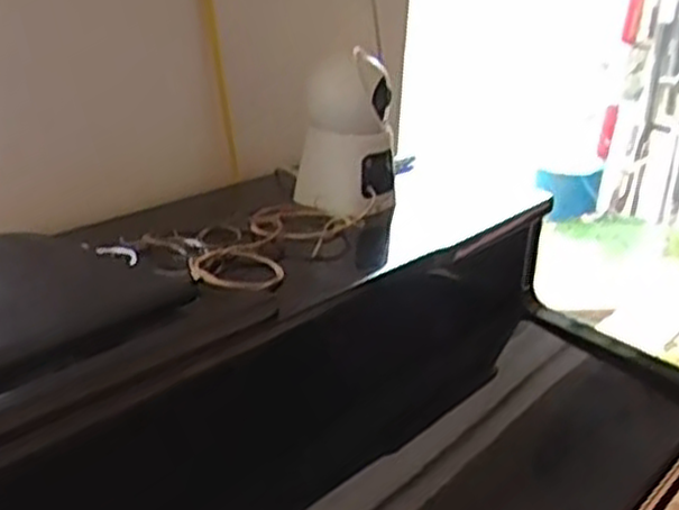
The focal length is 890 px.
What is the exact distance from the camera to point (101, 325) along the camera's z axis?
0.56 metres

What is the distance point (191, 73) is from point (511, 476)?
55.0 centimetres

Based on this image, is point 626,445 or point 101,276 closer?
point 101,276

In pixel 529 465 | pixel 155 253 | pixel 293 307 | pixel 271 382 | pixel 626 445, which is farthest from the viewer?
pixel 271 382

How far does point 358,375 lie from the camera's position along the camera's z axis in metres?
1.04

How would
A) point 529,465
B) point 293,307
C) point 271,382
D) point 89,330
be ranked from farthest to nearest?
point 271,382, point 529,465, point 293,307, point 89,330

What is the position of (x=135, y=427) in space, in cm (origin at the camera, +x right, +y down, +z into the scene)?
(-27.1, 22.8, 116.8)

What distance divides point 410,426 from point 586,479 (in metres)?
0.21

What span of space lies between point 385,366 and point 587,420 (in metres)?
0.24

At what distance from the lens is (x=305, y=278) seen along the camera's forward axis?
0.73m

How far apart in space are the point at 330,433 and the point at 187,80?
49.6cm

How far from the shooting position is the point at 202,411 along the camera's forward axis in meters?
1.14

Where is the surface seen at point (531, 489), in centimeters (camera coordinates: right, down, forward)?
(20.6, 25.2, 97.0)

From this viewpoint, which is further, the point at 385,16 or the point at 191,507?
the point at 191,507

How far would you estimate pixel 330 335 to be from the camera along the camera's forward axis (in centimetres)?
104.1

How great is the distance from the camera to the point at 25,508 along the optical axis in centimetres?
116.2

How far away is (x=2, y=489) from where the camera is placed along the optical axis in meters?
1.16

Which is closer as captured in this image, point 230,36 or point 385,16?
point 230,36

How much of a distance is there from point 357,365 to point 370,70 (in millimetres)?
416

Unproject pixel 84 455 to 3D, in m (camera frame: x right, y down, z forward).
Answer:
(-0.340, 0.268, 1.174)

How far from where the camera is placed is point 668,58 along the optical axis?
228.4 cm

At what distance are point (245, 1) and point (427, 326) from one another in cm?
38.6

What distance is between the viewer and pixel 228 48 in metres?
0.92
